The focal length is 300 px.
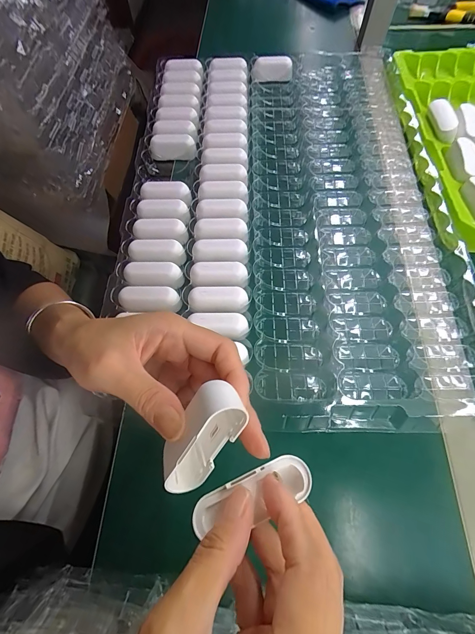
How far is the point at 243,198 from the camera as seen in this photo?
36.9cm

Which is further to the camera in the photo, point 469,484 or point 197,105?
point 197,105

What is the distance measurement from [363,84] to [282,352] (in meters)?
0.481

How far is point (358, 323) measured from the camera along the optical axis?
12.47 inches

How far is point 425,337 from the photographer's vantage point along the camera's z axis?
0.308m

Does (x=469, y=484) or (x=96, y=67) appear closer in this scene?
(x=469, y=484)

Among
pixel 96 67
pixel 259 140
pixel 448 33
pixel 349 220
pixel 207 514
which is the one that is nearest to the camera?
pixel 207 514

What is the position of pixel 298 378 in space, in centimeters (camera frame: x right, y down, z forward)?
(6.1, 6.2, 29.6)

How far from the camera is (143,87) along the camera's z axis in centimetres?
129.6

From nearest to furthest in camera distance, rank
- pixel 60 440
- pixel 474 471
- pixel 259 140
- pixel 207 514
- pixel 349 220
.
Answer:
pixel 207 514
pixel 474 471
pixel 60 440
pixel 349 220
pixel 259 140

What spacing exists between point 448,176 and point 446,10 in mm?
496

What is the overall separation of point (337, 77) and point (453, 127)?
8.46 inches

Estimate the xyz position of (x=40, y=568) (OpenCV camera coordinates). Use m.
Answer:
(-0.154, 0.197, 0.231)

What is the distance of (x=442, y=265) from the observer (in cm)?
33.7

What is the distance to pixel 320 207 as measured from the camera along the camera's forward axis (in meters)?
0.382

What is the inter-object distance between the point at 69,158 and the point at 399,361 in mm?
867

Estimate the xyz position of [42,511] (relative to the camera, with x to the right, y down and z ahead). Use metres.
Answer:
(-0.194, 0.193, 0.294)

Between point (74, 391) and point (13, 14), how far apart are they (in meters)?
0.712

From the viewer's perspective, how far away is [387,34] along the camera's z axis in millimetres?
619

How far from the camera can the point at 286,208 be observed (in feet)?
1.282

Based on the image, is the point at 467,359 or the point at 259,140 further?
the point at 259,140

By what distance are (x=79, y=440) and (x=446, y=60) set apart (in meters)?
0.807

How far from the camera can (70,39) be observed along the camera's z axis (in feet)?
2.326
